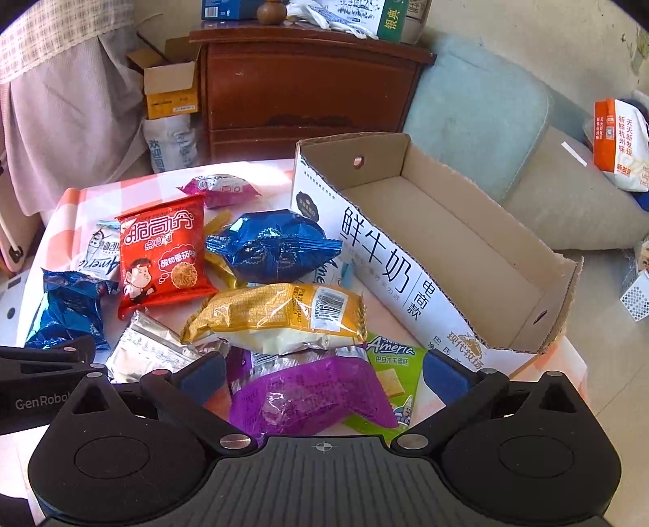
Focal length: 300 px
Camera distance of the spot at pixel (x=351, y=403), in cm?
17.0 centimetres

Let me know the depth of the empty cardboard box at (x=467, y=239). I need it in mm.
352 millimetres

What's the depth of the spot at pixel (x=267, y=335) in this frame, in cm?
19.1 centimetres

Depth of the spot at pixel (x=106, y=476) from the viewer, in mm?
37 millimetres

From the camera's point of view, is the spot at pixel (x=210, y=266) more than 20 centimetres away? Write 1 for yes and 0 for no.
1

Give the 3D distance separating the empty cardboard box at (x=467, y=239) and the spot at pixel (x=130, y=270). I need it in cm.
37.3 centimetres

